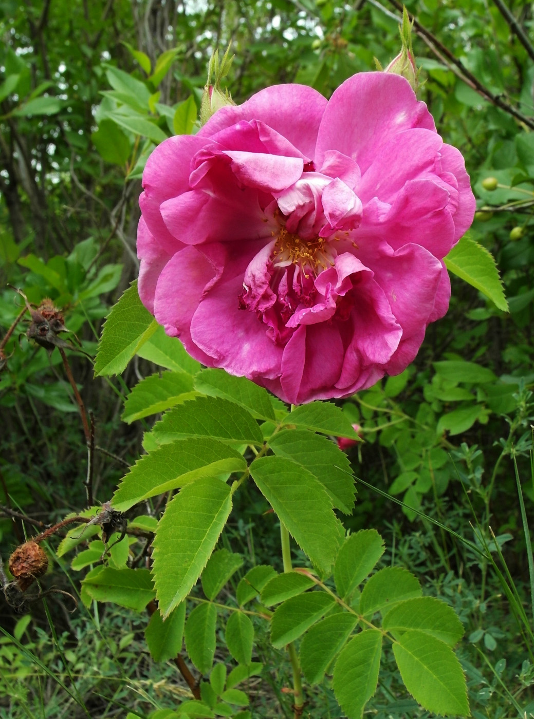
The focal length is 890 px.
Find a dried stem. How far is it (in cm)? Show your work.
Pixel: (77, 396)
Edges: (61, 347), (90, 444)
Size in the image = sqrt((90 - 61)^2 + (444 - 347)^2) = 101 px
True size: about 3.0 cm
Distance from the camera = focal length * true size / size in the image = 890 * 3.0 / 101 = 26.4 cm
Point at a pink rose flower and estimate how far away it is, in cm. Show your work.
Pixel: (305, 237)
Edges: (158, 320), (451, 147)
Size in the image = sqrt((451 - 158)^2 + (320 - 147)^2) = 340 px
True size: about 7.9 cm
Distance from the camera = focal length * true size / size in the image = 890 * 7.9 / 340 = 20.7 cm
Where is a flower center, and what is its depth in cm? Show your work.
Pixel: (301, 252)
Edges: (274, 246), (333, 261)
Size in the image = sqrt((333 - 274)^2 + (261 - 246)^2) = 61 px
True size: about 1.5 cm
Distance from the camera = focal length * true size / size in the image = 890 * 1.5 / 61 = 21.9 cm
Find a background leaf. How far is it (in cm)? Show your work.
Pixel: (123, 333)
Edges: (105, 374), (136, 280)
Size in the image = sqrt((136 - 105)^2 + (374 - 280)^2) = 99 px
True size: about 2.4 cm
Distance from the camera = focal length * true size / size in the image = 890 * 2.4 / 99 = 21.6 cm
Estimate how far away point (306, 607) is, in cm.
23.9
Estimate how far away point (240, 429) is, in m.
0.218
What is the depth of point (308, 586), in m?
0.246
